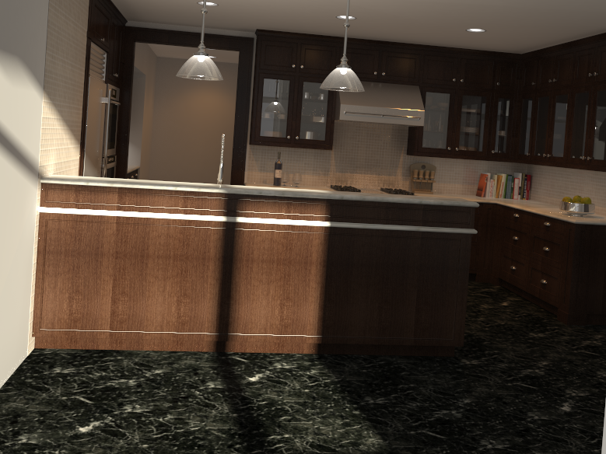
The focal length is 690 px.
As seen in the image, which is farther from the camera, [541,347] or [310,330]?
[541,347]

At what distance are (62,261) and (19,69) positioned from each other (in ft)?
4.25

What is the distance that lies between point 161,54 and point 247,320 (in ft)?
23.1

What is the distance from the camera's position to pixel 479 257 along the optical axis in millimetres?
7591

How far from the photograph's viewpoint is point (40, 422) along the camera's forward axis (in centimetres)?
345

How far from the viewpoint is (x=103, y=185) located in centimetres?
434

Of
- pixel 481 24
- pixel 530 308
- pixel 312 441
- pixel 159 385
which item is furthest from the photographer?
pixel 530 308

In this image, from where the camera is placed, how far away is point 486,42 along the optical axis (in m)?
7.00

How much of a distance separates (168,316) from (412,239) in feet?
5.53

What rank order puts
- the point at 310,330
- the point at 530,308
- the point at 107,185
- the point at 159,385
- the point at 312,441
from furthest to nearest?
the point at 530,308, the point at 310,330, the point at 107,185, the point at 159,385, the point at 312,441

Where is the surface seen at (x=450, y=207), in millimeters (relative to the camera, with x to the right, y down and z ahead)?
(1007, -130, 4661)

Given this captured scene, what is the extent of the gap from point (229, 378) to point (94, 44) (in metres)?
3.19

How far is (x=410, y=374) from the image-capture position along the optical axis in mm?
4466

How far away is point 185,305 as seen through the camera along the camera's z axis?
178 inches

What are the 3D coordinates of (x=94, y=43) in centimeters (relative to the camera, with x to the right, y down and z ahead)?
(-177, -155, 576)

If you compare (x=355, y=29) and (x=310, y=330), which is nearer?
(x=310, y=330)

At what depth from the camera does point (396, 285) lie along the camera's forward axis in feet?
15.4

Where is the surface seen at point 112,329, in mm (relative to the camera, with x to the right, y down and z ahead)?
(-1207, 641, 4492)

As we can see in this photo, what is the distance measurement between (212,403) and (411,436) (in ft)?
3.49

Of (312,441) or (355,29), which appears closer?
(312,441)

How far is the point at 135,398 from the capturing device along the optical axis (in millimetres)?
3814

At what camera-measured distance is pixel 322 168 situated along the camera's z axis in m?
7.85

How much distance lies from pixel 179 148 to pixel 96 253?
686 centimetres
